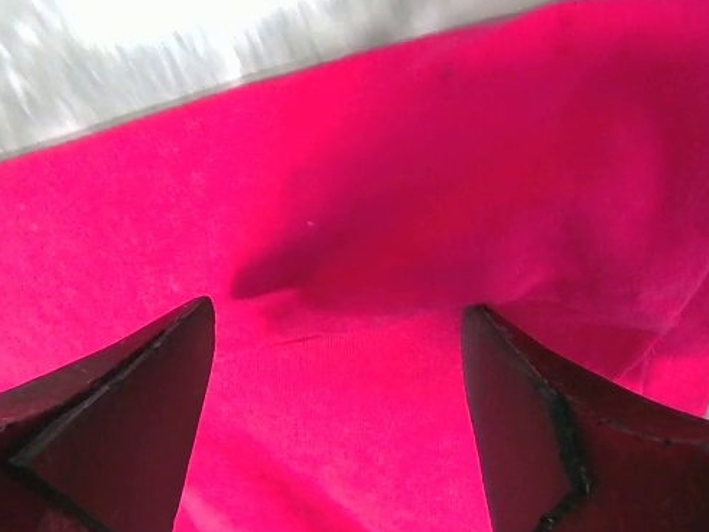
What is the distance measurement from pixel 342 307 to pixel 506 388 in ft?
0.194

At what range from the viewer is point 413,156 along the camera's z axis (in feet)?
0.430

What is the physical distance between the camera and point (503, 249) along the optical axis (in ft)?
0.444

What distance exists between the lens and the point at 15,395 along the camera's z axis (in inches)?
3.37

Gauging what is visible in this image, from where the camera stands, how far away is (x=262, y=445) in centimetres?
18.7

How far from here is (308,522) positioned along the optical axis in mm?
198

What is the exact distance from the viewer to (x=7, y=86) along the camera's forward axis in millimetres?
149

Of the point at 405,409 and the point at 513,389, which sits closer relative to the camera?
the point at 513,389

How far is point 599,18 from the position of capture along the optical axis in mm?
109

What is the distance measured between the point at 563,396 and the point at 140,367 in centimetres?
7.0

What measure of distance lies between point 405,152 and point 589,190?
1.66 inches

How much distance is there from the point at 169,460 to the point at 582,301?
0.100 metres

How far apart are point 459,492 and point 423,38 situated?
134 millimetres

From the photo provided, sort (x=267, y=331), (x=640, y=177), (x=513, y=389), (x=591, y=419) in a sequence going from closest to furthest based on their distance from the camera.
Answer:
(x=591, y=419)
(x=513, y=389)
(x=640, y=177)
(x=267, y=331)

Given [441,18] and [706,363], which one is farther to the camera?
[706,363]

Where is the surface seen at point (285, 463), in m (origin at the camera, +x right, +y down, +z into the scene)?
(-0.023, 0.065, 0.189)

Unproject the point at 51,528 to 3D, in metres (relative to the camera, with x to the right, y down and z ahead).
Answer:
(-0.039, 0.033, 0.073)

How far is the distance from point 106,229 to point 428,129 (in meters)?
0.097

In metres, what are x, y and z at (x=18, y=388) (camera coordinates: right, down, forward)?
(-0.053, 0.019, 0.089)

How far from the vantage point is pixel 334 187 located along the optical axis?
0.139 metres

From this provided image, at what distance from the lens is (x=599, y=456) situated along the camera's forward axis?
64mm

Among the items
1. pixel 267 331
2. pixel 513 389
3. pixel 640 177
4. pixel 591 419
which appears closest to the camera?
pixel 591 419

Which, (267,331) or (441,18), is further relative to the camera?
(267,331)
